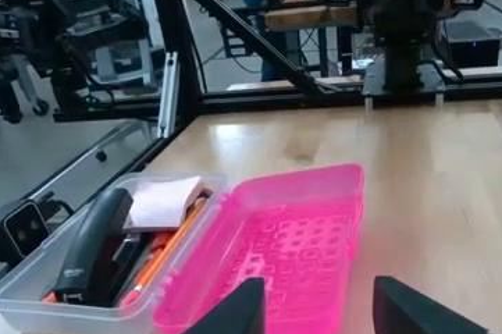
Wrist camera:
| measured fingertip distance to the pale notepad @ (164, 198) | 375 millimeters |
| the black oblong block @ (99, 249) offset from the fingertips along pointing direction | 238 millimeters |
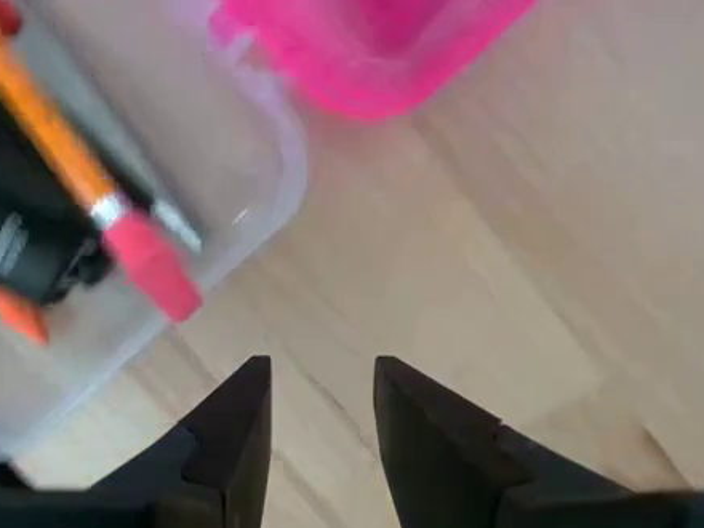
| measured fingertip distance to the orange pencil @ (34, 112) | 103 millimeters |
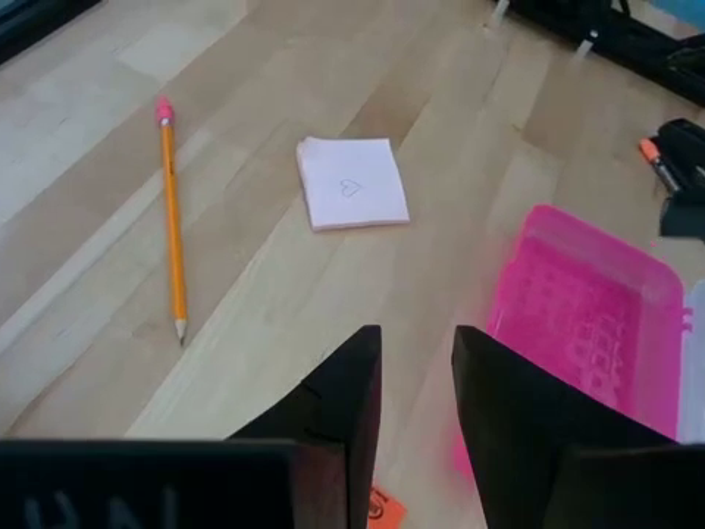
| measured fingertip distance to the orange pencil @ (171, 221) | 261 millimeters |
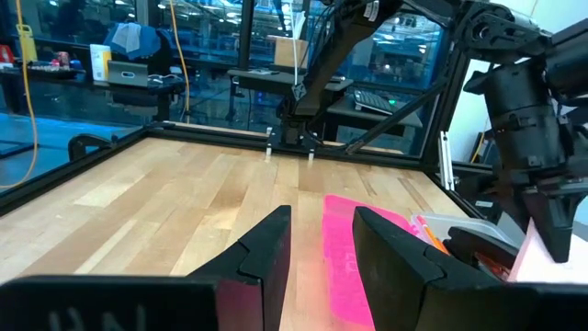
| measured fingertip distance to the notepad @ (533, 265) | 300 millimeters |
